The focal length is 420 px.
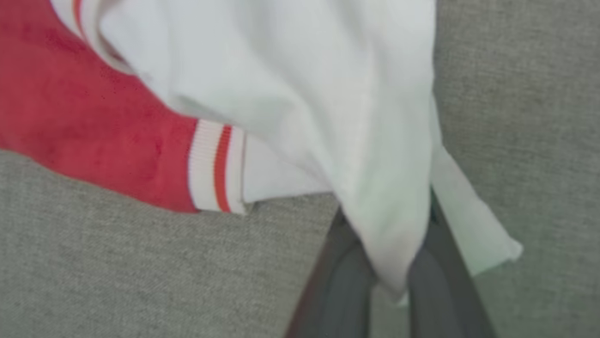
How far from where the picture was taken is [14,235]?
16.5 cm

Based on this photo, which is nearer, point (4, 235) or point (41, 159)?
point (41, 159)

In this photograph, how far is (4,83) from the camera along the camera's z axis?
14.0 cm

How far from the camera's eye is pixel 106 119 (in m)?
0.139

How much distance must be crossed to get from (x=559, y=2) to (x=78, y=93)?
15.4cm

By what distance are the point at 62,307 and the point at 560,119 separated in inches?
7.03

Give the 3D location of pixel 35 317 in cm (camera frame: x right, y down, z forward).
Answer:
(-9.0, 5.1, 16.5)

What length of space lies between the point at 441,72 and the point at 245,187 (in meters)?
0.071

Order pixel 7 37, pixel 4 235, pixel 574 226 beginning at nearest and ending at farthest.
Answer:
pixel 574 226, pixel 7 37, pixel 4 235

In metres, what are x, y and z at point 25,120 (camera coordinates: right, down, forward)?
(-0.081, -0.015, 0.139)

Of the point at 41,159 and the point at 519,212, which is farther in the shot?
the point at 41,159

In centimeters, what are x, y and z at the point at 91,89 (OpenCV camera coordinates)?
(-6.2, -2.5, 13.8)

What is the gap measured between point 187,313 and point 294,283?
38mm

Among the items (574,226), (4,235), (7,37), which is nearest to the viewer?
(574,226)

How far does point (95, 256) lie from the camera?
15.7cm

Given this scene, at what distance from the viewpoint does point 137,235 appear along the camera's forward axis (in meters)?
0.153

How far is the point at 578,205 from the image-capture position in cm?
11.8

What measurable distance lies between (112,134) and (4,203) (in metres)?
0.056

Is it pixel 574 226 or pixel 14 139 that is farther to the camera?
pixel 14 139

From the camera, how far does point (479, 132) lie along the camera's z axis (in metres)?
0.125

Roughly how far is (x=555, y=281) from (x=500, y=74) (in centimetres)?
6.8

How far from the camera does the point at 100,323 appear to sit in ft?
0.521

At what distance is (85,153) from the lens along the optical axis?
143 millimetres
